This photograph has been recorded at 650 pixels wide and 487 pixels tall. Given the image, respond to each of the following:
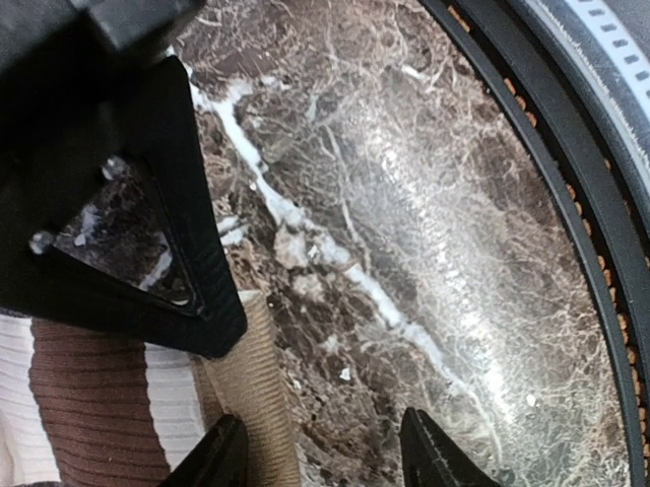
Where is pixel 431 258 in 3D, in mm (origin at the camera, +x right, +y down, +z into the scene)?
(38, 4, 112)

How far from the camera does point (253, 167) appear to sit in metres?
0.120

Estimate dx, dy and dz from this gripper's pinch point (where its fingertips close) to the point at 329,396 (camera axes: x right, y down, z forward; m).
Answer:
(0.002, -0.004, 0.015)

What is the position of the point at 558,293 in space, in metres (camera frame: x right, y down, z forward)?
(0.090, 0.018, 0.108)

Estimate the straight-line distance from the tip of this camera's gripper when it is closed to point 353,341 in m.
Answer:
0.030

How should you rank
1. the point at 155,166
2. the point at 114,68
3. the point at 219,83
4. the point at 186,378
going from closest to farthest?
the point at 114,68 < the point at 155,166 < the point at 186,378 < the point at 219,83

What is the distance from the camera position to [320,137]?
0.120 meters

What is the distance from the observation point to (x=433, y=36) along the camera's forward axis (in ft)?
0.409

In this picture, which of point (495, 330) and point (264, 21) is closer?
point (495, 330)

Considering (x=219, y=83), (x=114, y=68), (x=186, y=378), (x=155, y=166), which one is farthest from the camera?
(x=219, y=83)

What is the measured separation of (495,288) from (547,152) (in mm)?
61

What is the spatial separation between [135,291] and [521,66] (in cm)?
16.9

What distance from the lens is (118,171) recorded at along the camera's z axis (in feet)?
0.198

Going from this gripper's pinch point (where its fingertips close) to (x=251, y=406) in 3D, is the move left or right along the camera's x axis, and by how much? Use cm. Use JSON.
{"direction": "left", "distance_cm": 2.3}

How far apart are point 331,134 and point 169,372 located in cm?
10.0

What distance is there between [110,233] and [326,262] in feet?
0.276

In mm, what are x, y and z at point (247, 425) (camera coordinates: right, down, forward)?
(-22, 58, 100)

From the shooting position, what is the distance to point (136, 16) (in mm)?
37

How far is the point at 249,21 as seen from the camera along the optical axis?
0.130 m

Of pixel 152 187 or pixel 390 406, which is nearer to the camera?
pixel 152 187

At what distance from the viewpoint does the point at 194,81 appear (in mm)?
127

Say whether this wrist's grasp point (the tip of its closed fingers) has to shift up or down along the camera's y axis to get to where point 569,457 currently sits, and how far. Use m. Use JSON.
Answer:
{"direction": "down", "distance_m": 0.033}

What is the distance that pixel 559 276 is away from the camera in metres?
0.108

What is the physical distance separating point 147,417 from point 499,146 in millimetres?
162

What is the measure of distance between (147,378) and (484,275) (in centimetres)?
12.2

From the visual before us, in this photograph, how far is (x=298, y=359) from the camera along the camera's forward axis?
0.110 m

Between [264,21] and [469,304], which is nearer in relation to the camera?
[469,304]
